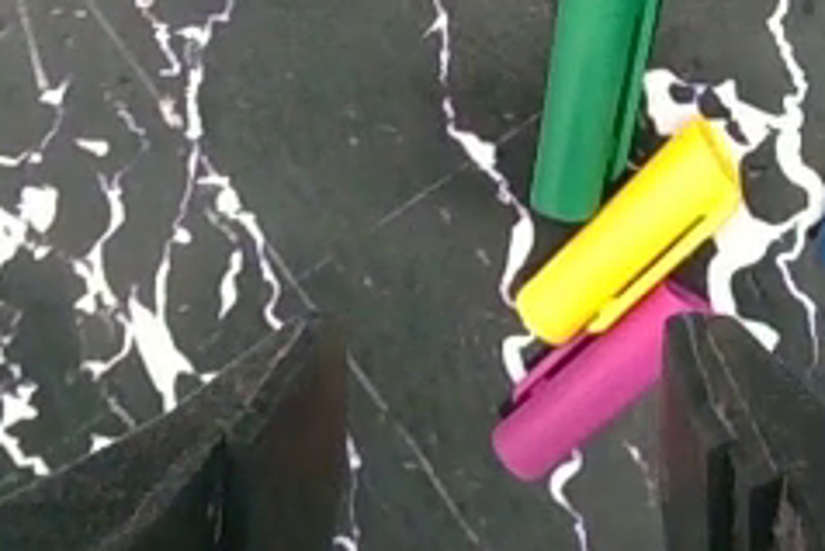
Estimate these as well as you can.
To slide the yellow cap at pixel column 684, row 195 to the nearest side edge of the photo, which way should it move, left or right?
right
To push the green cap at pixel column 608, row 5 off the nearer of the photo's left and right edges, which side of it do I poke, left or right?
left
